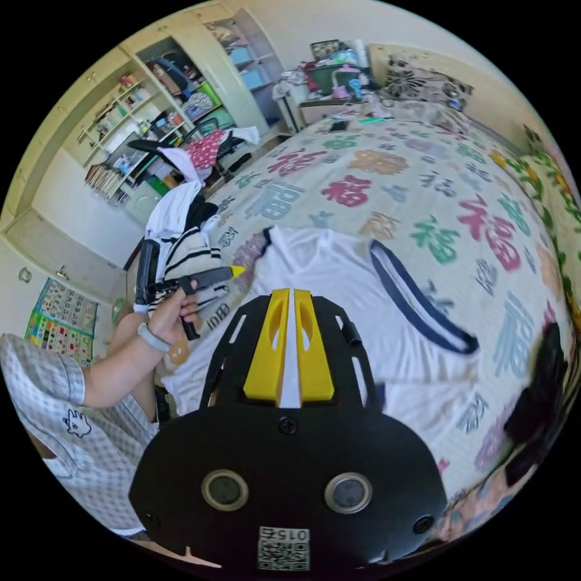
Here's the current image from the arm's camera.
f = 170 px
the surface at (204, 357) z distance from camera:
31.7 cm
distance from camera to the surface at (251, 319):
9.1 cm
the surface at (299, 179)-the surface at (393, 236) closer to camera:
The surface at (393, 236)
est. distance the surface at (251, 319) to the surface at (204, 357):
30.0 cm
depth reading for the surface at (193, 256):
34.9 cm
the surface at (309, 164) depth from viewpoint:
46.1 cm
